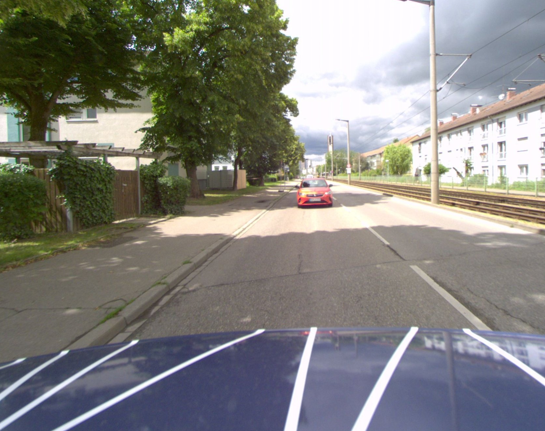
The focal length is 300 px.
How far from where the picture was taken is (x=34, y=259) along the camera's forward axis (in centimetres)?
651

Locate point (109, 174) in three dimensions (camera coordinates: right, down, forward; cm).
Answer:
(-472, -129, 953)

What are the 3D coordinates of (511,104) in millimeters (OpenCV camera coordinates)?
(27872, -12781, 29745)

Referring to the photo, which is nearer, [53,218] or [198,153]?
[53,218]

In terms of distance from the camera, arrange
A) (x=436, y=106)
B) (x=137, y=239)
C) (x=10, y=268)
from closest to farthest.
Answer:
(x=10, y=268) < (x=137, y=239) < (x=436, y=106)

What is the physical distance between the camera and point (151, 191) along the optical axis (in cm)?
1208

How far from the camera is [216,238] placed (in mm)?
8812

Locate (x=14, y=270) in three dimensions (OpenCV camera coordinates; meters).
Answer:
(-4.24, 0.86, 5.85)

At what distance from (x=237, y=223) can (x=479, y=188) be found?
79.4 ft

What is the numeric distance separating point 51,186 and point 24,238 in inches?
52.0

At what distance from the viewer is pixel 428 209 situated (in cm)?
1235

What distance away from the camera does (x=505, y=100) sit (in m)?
35.2

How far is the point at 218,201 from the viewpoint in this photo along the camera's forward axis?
18.3 m

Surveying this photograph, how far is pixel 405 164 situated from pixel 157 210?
179ft

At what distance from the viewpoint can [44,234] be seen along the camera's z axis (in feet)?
28.0

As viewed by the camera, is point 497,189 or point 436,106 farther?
point 497,189

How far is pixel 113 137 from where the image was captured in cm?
2230

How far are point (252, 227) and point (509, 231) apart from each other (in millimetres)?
7681

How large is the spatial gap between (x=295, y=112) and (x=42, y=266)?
1500 inches

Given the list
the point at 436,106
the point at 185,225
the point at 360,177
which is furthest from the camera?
the point at 360,177

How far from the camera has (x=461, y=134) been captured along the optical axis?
3932cm

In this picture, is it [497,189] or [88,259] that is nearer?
[88,259]

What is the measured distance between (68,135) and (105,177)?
56.2 feet
